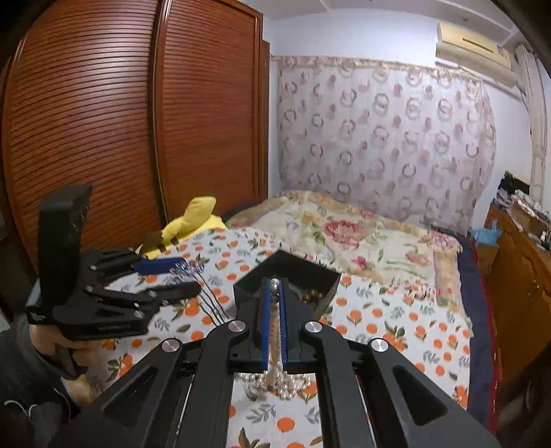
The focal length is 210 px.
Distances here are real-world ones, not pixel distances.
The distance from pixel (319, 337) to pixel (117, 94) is ninety-eight centimetres.
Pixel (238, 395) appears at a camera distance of twenty-one centimetres.
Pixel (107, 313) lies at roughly eleven centimetres from the camera.
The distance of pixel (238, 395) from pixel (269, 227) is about ninety-three centimetres.
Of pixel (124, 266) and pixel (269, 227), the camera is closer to pixel (124, 266).
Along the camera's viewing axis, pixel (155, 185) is eighty-five centimetres out.
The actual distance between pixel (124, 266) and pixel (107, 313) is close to eight centimetres.
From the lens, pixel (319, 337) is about seven centimetres away.
